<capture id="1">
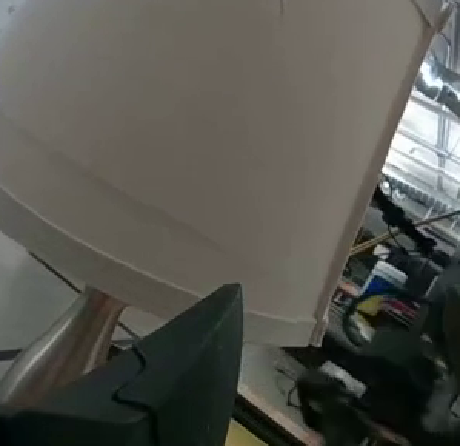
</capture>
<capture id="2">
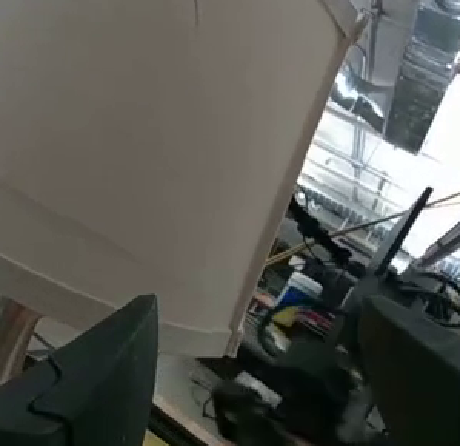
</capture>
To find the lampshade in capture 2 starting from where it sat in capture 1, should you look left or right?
left
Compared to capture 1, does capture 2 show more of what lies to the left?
no
